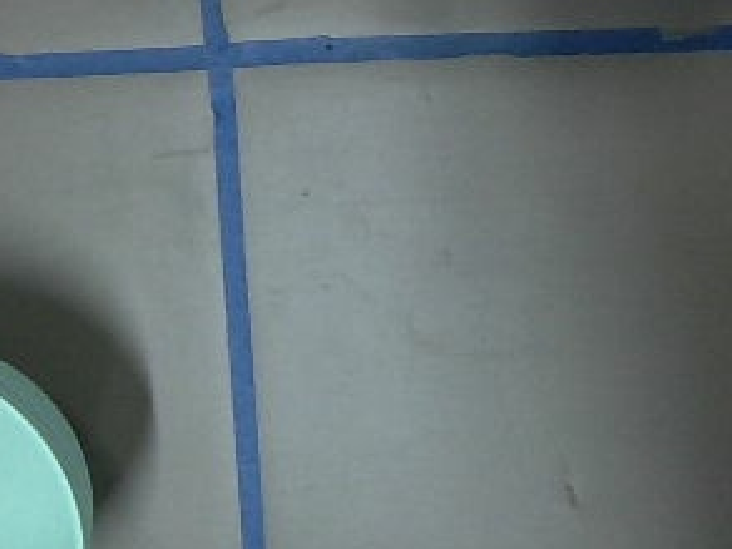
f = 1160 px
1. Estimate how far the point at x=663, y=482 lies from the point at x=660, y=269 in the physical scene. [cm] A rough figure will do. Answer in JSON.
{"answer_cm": 9}
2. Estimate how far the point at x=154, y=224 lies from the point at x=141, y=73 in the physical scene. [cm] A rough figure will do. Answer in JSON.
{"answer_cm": 6}
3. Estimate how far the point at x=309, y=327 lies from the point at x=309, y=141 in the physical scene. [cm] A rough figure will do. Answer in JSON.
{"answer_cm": 8}
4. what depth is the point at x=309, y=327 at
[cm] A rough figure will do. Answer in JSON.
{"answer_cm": 49}
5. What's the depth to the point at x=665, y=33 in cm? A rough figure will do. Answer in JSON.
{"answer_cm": 45}
